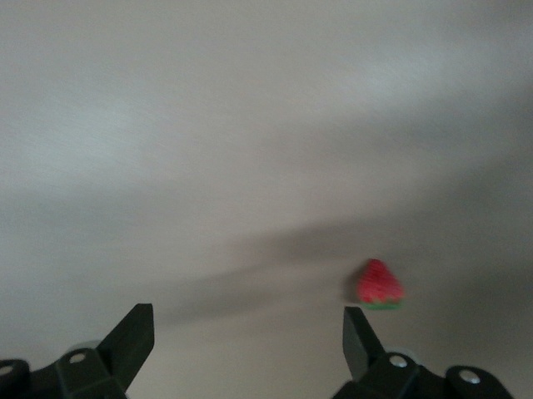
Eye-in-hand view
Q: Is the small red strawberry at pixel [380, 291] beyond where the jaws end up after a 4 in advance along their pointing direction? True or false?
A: False
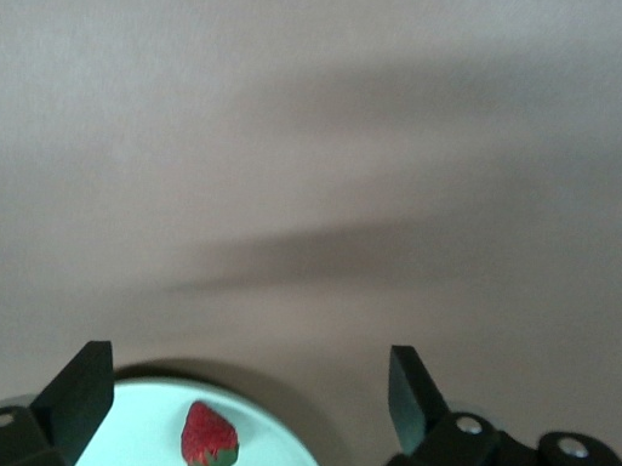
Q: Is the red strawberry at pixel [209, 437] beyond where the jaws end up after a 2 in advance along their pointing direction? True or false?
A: True
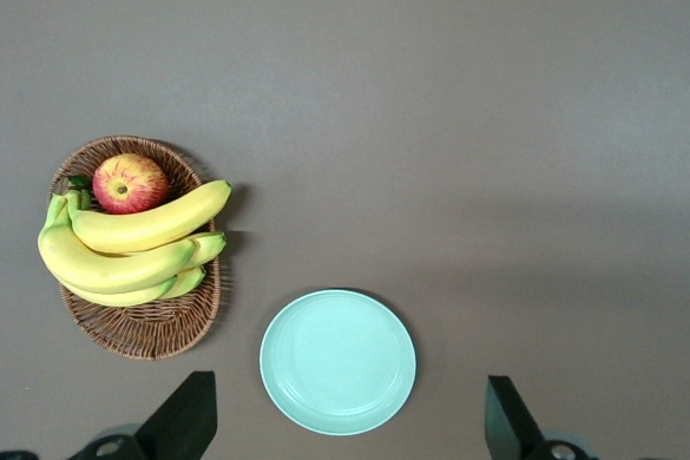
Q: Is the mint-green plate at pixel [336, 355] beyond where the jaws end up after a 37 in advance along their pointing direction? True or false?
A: False
